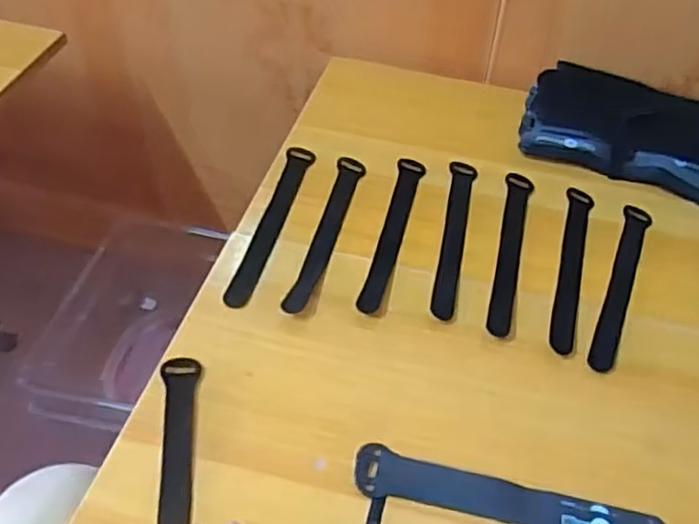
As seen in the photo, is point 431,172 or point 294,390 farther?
point 431,172

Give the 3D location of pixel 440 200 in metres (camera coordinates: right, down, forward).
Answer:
(0.084, -0.057, 0.627)

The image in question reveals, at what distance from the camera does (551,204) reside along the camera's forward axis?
0.626 m

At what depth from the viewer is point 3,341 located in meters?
1.100

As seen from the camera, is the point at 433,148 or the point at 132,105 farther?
the point at 132,105

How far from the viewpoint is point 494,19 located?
72.9 cm

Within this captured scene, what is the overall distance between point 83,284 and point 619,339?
0.714m

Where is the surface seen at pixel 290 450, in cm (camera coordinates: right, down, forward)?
(-3.8, 12.4, 46.2)

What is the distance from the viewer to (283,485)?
44.8 cm

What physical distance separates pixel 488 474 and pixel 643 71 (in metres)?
0.475

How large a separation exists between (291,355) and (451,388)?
11.9cm

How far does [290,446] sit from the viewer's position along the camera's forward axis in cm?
46.4

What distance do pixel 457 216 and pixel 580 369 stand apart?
0.586ft

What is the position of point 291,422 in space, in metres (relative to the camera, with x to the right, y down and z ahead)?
(-0.039, 0.109, 0.475)

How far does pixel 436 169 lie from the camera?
65.2 cm

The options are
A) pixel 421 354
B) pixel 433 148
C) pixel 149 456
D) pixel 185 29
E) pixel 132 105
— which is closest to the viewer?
pixel 149 456

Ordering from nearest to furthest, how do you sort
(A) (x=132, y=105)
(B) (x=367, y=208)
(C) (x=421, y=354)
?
(C) (x=421, y=354), (B) (x=367, y=208), (A) (x=132, y=105)

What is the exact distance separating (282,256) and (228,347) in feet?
0.325

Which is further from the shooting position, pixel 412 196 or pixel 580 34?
pixel 580 34

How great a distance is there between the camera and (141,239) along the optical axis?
42.30 inches

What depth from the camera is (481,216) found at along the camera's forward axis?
24.26 inches

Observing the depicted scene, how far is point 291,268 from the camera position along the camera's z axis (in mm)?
570

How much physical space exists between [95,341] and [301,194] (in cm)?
53.5
